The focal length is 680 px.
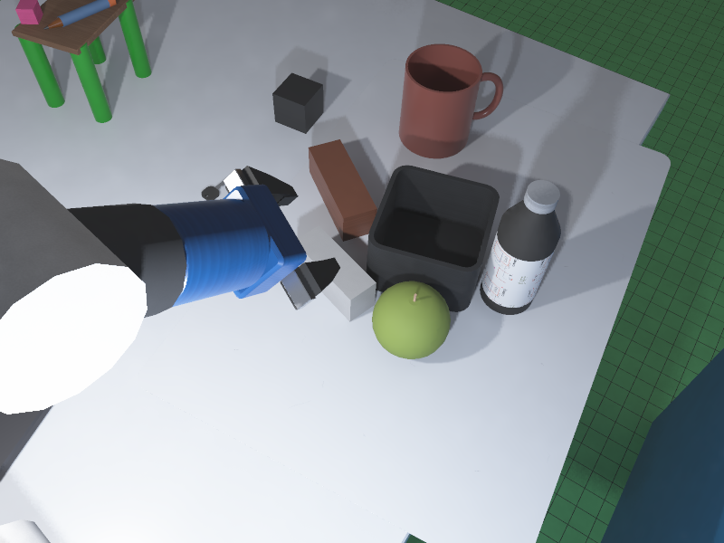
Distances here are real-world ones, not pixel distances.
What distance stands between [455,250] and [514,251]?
13.5cm

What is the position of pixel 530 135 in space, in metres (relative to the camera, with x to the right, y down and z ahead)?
(0.222, -0.179, 0.899)

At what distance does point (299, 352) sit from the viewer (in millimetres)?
703

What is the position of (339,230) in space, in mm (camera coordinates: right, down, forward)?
(-26, -47, 786)

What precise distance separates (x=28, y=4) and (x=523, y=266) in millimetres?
649

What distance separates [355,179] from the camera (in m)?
0.787

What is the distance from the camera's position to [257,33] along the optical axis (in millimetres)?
1005

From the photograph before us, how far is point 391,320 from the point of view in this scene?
0.655 m

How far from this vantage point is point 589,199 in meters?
0.837

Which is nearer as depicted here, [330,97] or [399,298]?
[399,298]

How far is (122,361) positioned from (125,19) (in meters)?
0.450

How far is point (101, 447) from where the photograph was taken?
639 millimetres

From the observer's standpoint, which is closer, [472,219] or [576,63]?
[472,219]

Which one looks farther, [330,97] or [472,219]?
[330,97]

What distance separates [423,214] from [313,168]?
0.143 metres

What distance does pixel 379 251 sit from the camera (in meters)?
0.692

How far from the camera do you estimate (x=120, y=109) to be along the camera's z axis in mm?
903
